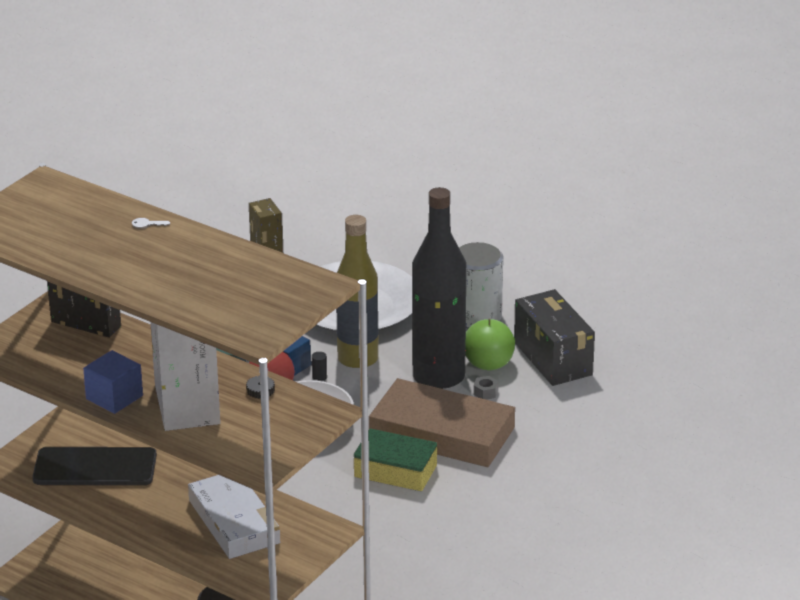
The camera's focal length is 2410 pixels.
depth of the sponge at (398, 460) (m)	3.22
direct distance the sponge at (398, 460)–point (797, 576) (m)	0.55
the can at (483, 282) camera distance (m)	3.50
